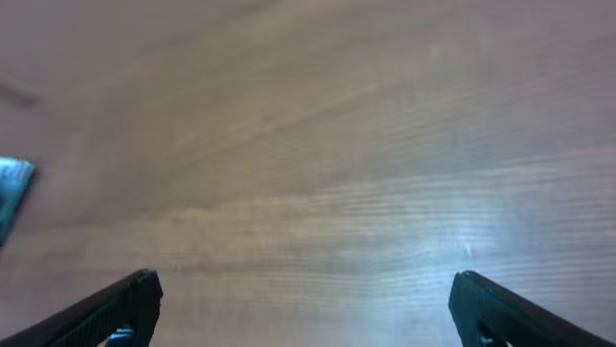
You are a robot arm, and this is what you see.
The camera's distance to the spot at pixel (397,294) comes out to 26.7 cm.
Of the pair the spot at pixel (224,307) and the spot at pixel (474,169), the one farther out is the spot at pixel (224,307).
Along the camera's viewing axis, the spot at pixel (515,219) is 25.3 cm out.
